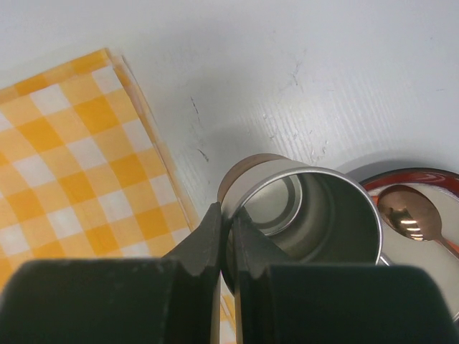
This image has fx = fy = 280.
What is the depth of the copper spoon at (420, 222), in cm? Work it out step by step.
Physical size ≈ 3.7 cm
Endpoints: (413, 238), (431, 202)
Size in pixels = sqrt((431 - 413)^2 + (238 - 202)^2) = 40 px
Depth = focal length * physical size / size in pixels = 280 * 3.7 / 40 = 25.9 cm
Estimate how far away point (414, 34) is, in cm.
22.9
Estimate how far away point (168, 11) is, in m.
0.223
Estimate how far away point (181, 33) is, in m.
0.225
